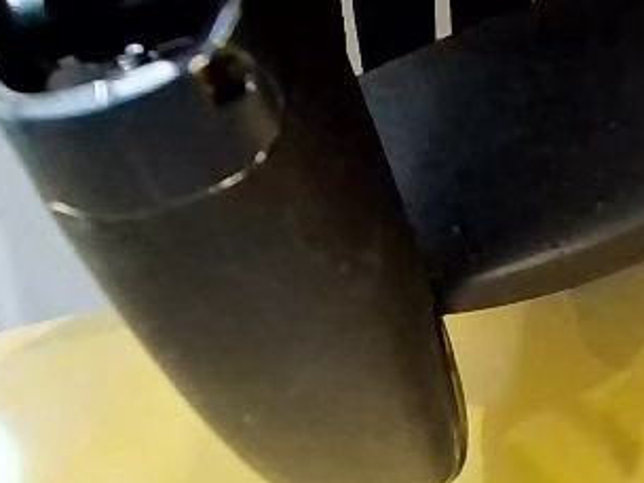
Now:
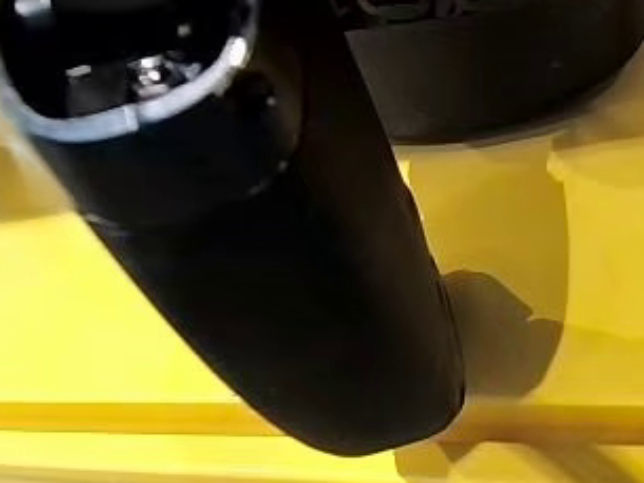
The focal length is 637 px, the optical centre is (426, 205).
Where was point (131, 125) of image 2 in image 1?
moved
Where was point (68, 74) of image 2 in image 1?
on the gripper
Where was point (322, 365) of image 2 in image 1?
on the gripper
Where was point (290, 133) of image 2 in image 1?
on the gripper
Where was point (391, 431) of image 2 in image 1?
on the gripper
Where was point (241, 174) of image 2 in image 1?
on the gripper
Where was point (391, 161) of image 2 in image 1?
on the gripper
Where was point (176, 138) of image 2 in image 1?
on the gripper
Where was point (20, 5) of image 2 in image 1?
on the gripper
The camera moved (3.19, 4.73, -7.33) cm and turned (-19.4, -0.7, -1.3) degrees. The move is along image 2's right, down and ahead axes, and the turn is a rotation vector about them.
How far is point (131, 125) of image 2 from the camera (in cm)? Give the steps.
Match in image 1: it moved, so can't triangulate
Depth ≈ 5.5 cm
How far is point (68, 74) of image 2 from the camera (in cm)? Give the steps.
Match in image 1: it moves with the camera, so can't triangulate
Depth ≈ 6.2 cm
